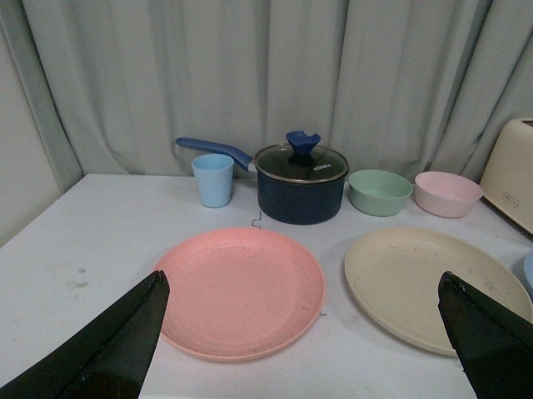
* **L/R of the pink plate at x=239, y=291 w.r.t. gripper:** left
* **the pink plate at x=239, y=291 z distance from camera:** 443 millimeters
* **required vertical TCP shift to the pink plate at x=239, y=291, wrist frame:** 253 millimeters down
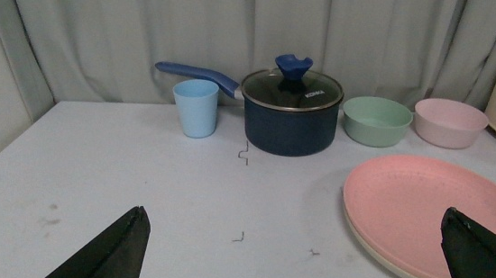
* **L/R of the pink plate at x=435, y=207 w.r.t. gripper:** right
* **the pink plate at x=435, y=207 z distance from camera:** 475 millimeters
